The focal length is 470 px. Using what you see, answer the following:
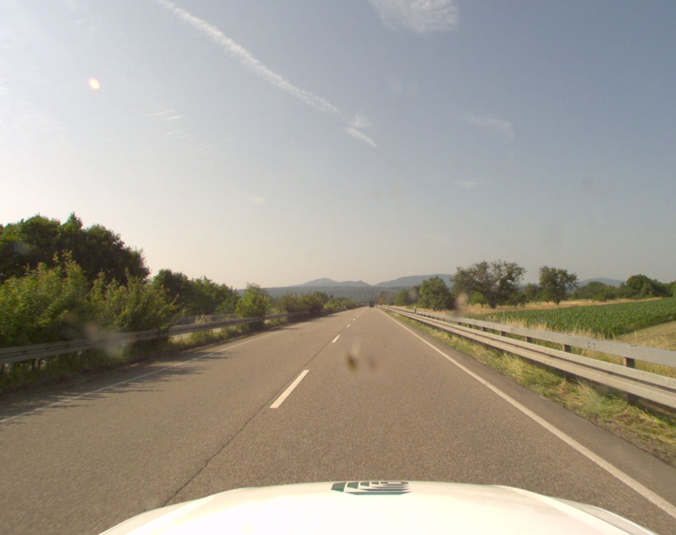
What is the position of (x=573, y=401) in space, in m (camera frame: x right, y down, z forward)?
(3.77, 2.12, 7.21)

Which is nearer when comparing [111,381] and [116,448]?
[116,448]

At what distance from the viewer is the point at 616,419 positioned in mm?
6015

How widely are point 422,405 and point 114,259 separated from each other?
150 ft

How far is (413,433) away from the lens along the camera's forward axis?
5.36 metres

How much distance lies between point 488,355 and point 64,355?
10.6 meters

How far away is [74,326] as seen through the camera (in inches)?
419

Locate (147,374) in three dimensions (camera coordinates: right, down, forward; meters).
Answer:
(-4.29, 2.43, 10.85)

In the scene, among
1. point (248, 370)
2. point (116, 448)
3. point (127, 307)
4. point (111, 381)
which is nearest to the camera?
point (116, 448)

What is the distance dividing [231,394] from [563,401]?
547 centimetres

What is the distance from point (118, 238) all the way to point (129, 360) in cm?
3777

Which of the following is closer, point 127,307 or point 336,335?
point 127,307

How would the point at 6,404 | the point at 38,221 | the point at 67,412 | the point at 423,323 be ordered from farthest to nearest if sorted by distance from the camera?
the point at 38,221 → the point at 423,323 → the point at 6,404 → the point at 67,412

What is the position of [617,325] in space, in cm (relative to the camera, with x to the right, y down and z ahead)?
(2109, 436, 3407)

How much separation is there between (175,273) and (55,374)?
242ft

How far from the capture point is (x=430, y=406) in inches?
265

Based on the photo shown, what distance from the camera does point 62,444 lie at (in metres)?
5.46

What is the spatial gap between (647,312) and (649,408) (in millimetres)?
49874

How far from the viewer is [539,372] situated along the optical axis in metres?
9.02

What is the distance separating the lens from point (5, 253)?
38324 millimetres

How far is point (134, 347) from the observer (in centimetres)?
1445

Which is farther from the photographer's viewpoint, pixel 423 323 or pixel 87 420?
pixel 423 323

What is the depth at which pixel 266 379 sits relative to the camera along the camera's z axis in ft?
31.7
